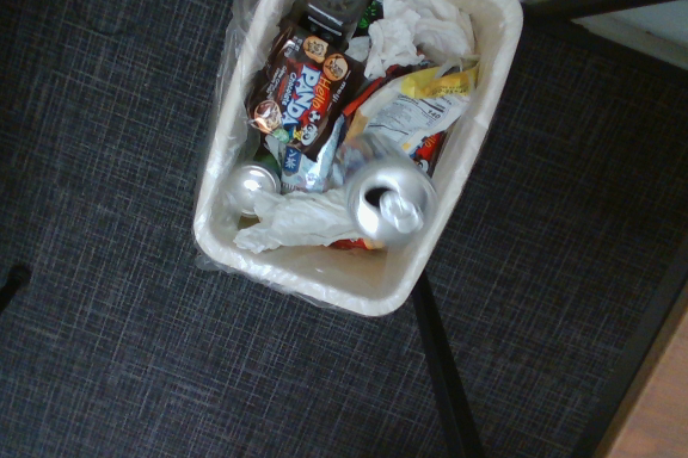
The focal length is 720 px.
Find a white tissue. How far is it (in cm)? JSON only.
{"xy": [299, 218], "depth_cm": 72.3}
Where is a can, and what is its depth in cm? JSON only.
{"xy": [251, 179], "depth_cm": 72.3}
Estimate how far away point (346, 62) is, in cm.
68.3
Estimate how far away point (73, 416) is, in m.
1.23
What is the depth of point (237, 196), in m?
0.73
